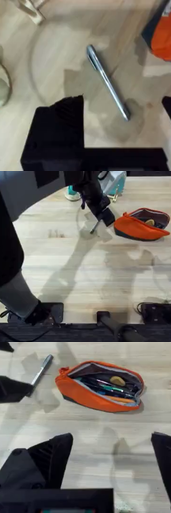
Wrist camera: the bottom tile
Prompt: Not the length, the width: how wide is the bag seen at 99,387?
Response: About 11.6 cm.

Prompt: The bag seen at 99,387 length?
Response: About 21.2 cm.

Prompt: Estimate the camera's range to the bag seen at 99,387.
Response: About 45.4 cm.

